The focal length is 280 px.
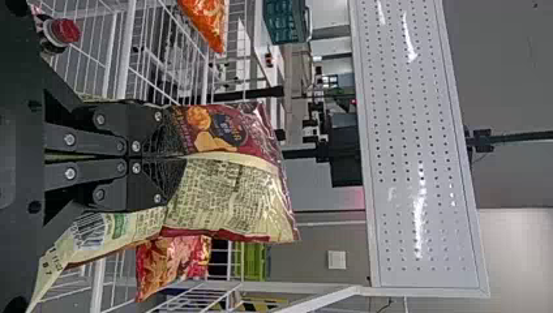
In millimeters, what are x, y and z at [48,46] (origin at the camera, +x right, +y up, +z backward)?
(-393, 185, -476)

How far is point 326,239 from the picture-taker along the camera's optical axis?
6.923 feet

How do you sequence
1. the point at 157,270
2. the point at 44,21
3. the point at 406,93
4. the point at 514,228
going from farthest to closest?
the point at 514,228
the point at 406,93
the point at 44,21
the point at 157,270

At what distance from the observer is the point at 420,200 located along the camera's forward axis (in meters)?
0.523

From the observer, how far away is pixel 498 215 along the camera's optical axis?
1.923 m

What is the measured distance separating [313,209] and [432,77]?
174.3cm

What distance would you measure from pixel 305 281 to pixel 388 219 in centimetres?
173.7

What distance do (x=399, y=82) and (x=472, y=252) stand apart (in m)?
0.343

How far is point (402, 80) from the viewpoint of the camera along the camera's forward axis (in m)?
0.580

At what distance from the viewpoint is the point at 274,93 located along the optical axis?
192.3 cm

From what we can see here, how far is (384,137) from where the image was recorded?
560 millimetres

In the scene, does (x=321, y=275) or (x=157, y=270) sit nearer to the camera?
(x=157, y=270)

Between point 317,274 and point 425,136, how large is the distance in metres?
1.762

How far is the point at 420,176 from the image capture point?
0.532 m

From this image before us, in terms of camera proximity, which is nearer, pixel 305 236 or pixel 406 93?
pixel 406 93

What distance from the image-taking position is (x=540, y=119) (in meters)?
2.043

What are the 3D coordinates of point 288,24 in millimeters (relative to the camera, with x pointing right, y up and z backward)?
(55, 886, -1905)

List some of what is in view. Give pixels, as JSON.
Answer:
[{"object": "maroon-and-cream bag", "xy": [228, 196]}]
